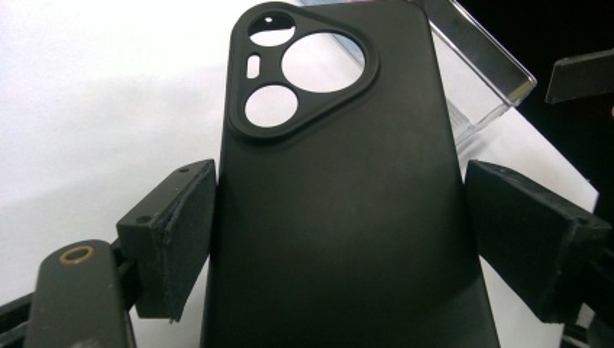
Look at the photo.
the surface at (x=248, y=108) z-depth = 21.8 centimeters
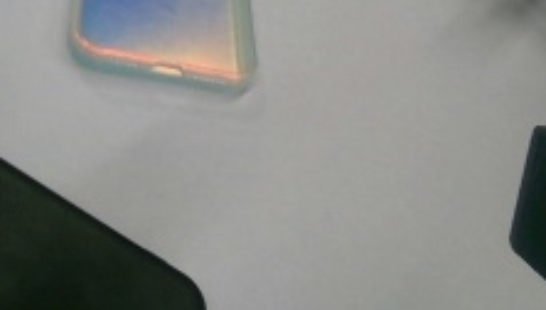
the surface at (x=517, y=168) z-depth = 26.3 centimeters
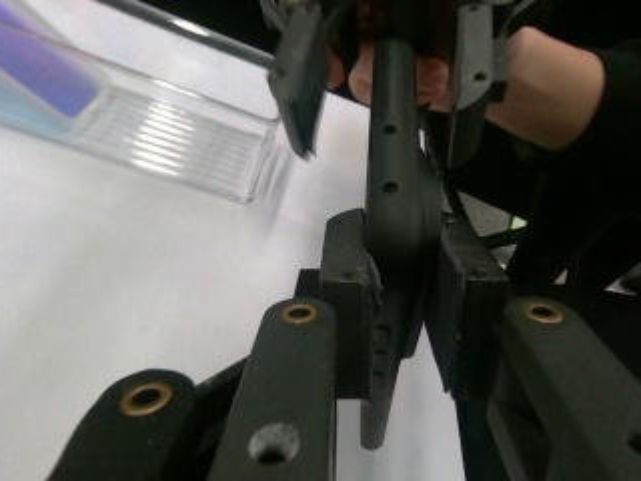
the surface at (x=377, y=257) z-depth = 9.2 centimeters
